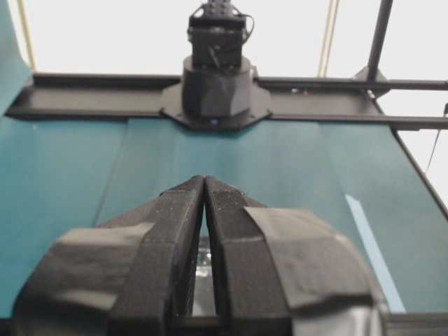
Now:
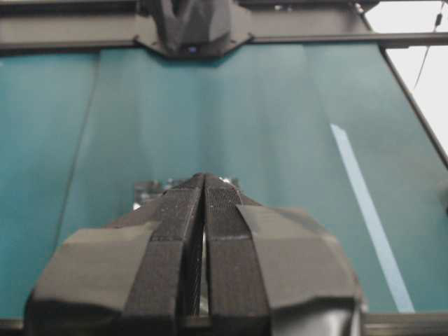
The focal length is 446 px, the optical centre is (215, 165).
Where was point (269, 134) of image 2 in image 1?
[284, 198]
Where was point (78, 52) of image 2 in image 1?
[107, 120]
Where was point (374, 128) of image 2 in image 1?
[387, 198]
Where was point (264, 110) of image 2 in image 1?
[280, 177]
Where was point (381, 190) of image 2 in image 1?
[395, 255]
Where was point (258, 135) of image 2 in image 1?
[274, 199]
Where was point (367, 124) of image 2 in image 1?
[379, 195]
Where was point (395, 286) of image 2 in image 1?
out of view
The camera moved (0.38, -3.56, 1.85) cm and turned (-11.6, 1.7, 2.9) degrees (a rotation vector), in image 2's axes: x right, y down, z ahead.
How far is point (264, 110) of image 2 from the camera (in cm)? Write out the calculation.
Same point in image 1: (280, 177)
Lens distortion: small
With the camera's turn undone = (280, 177) rotated by (11.6, -1.7, -2.9) degrees = (266, 83)
Shift in y = 83 - 110 = -27 px
Pixels from centre = 83 - 165 = -82 px
Depth = (focal length * move down - pixels from centre * move ahead) / shift = (446 * (-3.56) - (-82) * 1.85) / (-27) = (-1587.76 - (-151.7)) / (-27) = -1436.06 / (-27) = 53.2 cm
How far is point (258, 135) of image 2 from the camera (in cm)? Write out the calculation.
Same point in image 1: (274, 199)
Lens distortion: small
With the camera's turn undone = (274, 199) rotated by (11.6, -1.7, -2.9) degrees = (260, 106)
Shift in y = 106 - 135 = -29 px
Pixels from centre = 106 - 165 = -59 px
Depth = (focal length * move down - pixels from centre * move ahead) / shift = (446 * (-3.56) - (-59) * 1.85) / (-29) = (-1587.76 - (-109.15)) / (-29) = -1478.61 / (-29) = 51.0 cm
